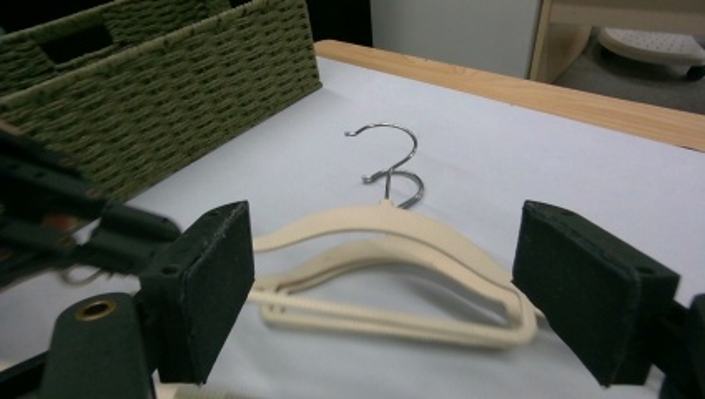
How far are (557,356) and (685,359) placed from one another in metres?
0.146

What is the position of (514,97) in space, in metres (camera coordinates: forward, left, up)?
(0.412, -0.186, 0.116)

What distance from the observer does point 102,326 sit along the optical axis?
2.26 inches

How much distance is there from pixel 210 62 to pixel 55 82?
0.412ft

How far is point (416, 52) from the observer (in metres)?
1.568

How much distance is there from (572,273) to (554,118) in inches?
12.20

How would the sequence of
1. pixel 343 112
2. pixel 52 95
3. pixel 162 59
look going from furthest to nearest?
1. pixel 343 112
2. pixel 162 59
3. pixel 52 95

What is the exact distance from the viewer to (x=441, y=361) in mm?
194

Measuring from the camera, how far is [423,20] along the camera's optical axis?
146.7cm

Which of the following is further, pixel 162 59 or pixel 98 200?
pixel 162 59

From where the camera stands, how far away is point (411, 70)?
49.9 centimetres

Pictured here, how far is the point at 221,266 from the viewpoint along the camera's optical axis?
7.8 cm

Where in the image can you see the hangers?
(391,218)

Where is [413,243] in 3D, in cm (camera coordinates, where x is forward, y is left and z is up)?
(24.7, -4.2, -3.0)

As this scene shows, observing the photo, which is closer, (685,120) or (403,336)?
(403,336)

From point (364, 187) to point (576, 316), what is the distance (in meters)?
0.238

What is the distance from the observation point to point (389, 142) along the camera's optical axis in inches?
13.86

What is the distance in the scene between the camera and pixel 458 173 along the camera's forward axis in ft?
0.995
